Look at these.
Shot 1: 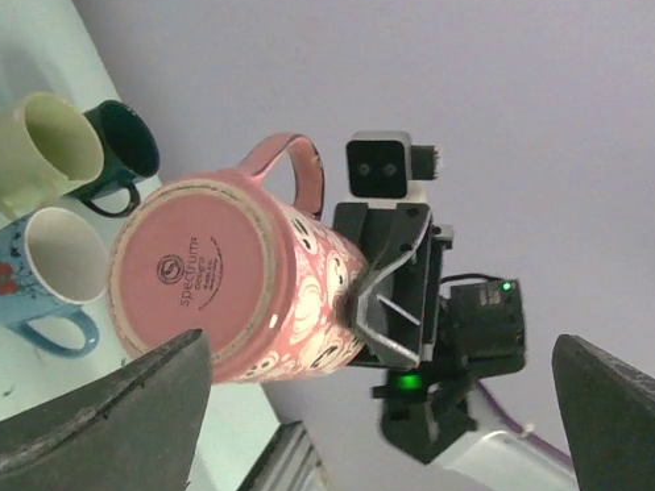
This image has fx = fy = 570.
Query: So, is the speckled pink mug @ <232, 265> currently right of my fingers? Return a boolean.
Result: False
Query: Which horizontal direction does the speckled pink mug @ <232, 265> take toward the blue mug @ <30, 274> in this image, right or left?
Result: left
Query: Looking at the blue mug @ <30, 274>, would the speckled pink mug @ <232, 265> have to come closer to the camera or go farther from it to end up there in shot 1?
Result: farther
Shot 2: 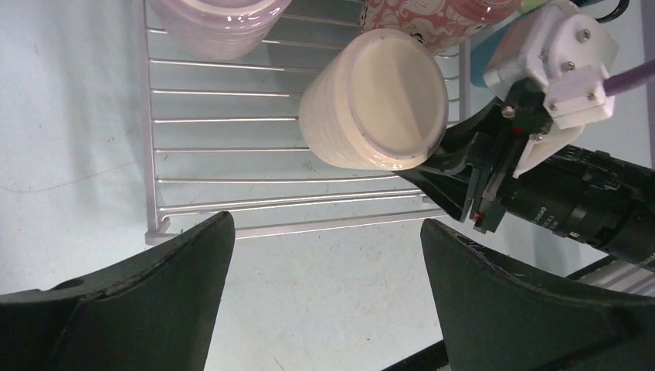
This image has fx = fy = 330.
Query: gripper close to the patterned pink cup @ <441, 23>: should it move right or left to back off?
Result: left
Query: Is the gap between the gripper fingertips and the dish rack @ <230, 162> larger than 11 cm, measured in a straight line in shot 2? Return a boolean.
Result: True
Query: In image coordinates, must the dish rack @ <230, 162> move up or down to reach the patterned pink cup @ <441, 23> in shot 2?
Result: up
